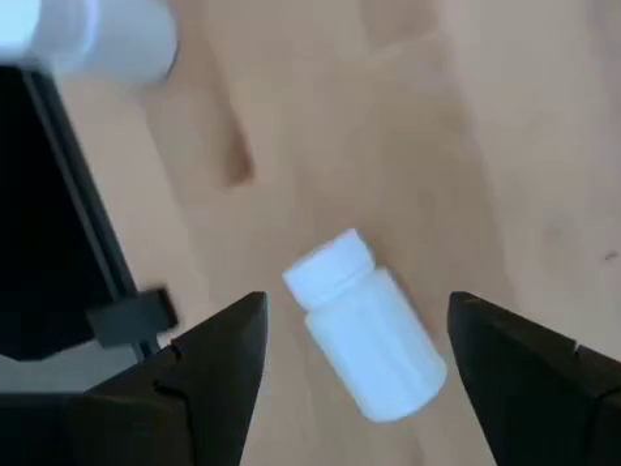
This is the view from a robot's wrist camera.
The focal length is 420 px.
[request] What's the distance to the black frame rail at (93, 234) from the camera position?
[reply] ~0.228 m
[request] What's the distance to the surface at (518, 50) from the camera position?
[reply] ~0.151 m
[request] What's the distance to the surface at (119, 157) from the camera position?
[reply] ~0.211 m
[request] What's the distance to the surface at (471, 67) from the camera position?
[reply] ~0.157 m
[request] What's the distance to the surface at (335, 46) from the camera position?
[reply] ~0.169 m
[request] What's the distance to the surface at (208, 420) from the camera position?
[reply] ~0.066 m
